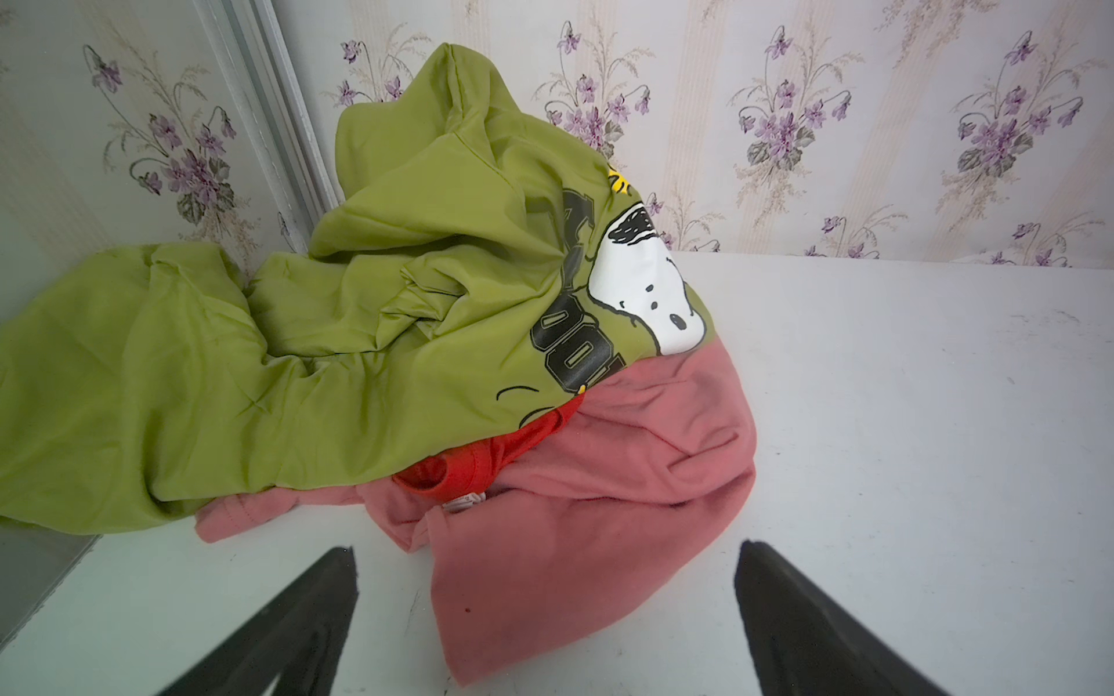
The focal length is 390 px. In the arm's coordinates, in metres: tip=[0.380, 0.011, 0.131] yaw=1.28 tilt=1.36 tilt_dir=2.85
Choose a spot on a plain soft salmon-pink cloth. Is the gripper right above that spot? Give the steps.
Plain soft salmon-pink cloth: pixel (602, 512)
Going straight down, the gripper lands: below the picture
Gap right in the picture ≈ 0.028 m
Gap up in the picture ≈ 0.071 m
Picture right, in the arm's axes = (cos(yaw), sin(yaw)) = (cos(1.28), sin(1.28)) = (0.287, 0.958)
Picture up, in the arm's axes = (-sin(yaw), cos(yaw)) = (-0.958, 0.287)
Move = gap right × picture right + gap up × picture up = 0.028 × (0.287, 0.958) + 0.071 × (-0.958, 0.287) = (-0.060, 0.047) m
Target = tip + move = (0.380, 0.011) + (-0.060, 0.047) = (0.320, 0.058) m
Distance to move = √((-0.060)² + 0.047²) = 0.076 m
Lined up (within 0.02 m)? 0.076 ≥ 0.02, so no
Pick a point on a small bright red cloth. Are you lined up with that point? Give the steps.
Small bright red cloth: pixel (476, 464)
Going straight down, the gripper lands: below the picture
Gap right in the picture ≈ -0.039 m
Gap up in the picture ≈ 0.085 m
Picture right, in the arm's axes = (cos(yaw), sin(yaw)) = (cos(1.28), sin(1.28)) = (0.287, 0.958)
Picture up, in the arm's axes = (-sin(yaw), cos(yaw)) = (-0.958, 0.287)
Move = gap right × picture right + gap up × picture up = -0.039 × (0.287, 0.958) + 0.085 × (-0.958, 0.287) = (-0.093, -0.013) m
Target = tip + move = (0.380, 0.011) + (-0.093, -0.013) = (0.287, -0.002) m
Distance to move = √((-0.093)² + (-0.013)²) = 0.094 m
Lined up (within 0.02 m)? 0.094 ≥ 0.02, so no
